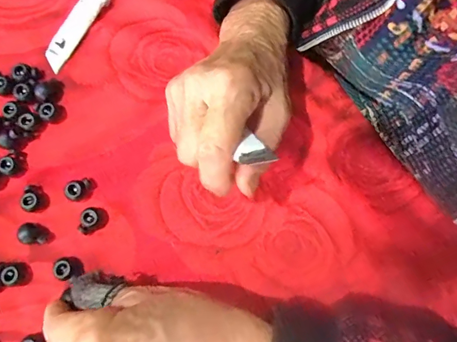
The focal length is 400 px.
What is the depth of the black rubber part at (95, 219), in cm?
28.9
